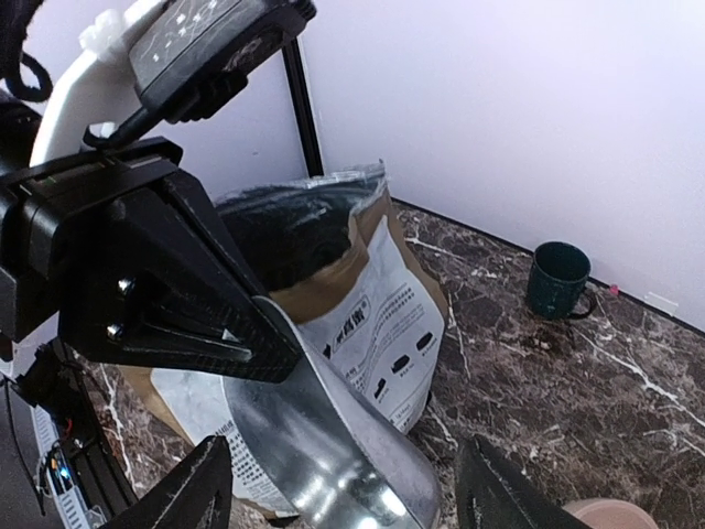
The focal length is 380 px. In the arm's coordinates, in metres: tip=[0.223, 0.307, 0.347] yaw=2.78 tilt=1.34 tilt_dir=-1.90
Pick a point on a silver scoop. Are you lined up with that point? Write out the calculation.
Silver scoop: at (348, 471)
Where the gripper would land, going straight down: (360, 498)
Error right in the image ≈ -0.004 m
Error up in the image ≈ 0.010 m
Image right, in the arm's axes = (cos(yaw), sin(yaw)) = (cos(2.78), sin(2.78)) = (-0.935, 0.354)
Image up, in the arm's axes = (-sin(yaw), cos(yaw)) = (-0.354, -0.935)
Move = error right × image right + error up × image up = -0.004 × (-0.935, 0.354) + 0.010 × (-0.354, -0.935) = (0.000, -0.011) m
Goal = tip + move = (0.223, 0.307) + (0.000, -0.011) = (0.223, 0.296) m
Length of the move = √(0.000² + (-0.011)²) = 0.011 m
Lined up (within 0.02 m)? 0.011 < 0.02, so yes
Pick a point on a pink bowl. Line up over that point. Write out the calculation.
Pink bowl: at (598, 513)
Where the gripper would land, going straight down: (360, 498)
Error right in the image ≈ 0.217 m
Error up in the image ≈ 0.006 m, after correcting for the viewing angle (in raw pixels, the point is below the landing spot)
Image right, in the arm's axes = (cos(yaw), sin(yaw)) = (cos(2.78), sin(2.78)) = (-0.935, 0.354)
Image up, in the arm's axes = (-sin(yaw), cos(yaw)) = (-0.354, -0.935)
Move = error right × image right + error up × image up = 0.217 × (-0.935, 0.354) + 0.006 × (-0.354, -0.935) = (-0.205, 0.071) m
Goal = tip + move = (0.223, 0.307) + (-0.205, 0.071) = (0.018, 0.378) m
Length of the move = √((-0.205)² + 0.071²) = 0.217 m
Lined up before moving (within 0.02 m)? 0.217 ≥ 0.02, so no
